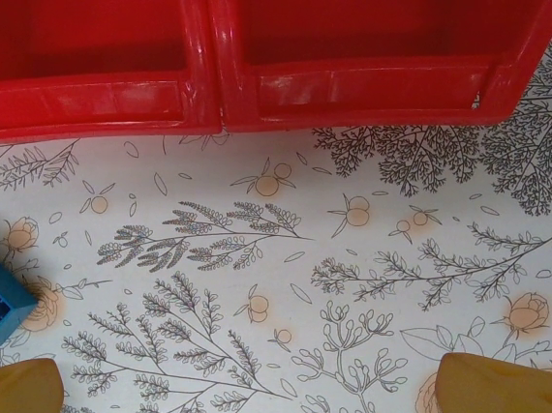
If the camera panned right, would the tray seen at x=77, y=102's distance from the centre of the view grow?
yes
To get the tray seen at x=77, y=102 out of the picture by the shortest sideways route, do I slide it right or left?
left
